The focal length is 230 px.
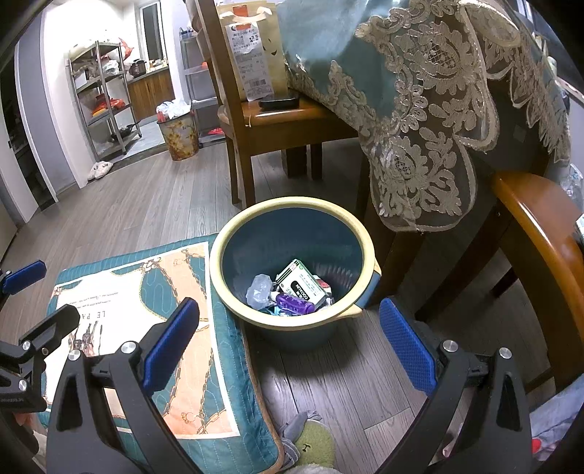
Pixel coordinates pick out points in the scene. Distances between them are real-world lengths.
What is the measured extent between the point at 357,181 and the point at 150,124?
3110 mm

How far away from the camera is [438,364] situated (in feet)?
0.187

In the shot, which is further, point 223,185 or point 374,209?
point 223,185

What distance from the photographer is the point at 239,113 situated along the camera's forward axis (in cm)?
36.9

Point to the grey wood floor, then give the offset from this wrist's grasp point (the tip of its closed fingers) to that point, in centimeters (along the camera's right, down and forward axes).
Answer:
[145,204], offset (-72.4, -21.2, 82.5)

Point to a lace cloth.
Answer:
(419, 127)

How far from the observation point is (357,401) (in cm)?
37.6

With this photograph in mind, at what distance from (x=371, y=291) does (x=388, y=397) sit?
0.312 metres

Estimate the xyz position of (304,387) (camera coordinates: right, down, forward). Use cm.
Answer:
(3.2, 32.5, 41.1)

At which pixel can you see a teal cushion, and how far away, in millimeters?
(153, 291), 335 millimeters

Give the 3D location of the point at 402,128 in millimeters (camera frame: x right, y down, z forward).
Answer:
(137, -135, 225)

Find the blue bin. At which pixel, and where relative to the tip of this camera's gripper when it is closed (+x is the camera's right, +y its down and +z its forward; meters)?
[292,255], offset (0.005, 0.002, 0.386)

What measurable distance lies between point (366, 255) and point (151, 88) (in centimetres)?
352.3

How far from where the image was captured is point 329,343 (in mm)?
484

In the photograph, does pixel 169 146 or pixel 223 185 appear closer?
pixel 223 185

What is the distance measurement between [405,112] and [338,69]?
139 millimetres

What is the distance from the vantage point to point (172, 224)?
824 millimetres

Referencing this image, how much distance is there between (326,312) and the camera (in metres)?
0.268

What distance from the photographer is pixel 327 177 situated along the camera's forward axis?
3.224 ft

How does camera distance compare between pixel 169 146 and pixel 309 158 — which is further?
pixel 169 146

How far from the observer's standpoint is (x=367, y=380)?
408 millimetres
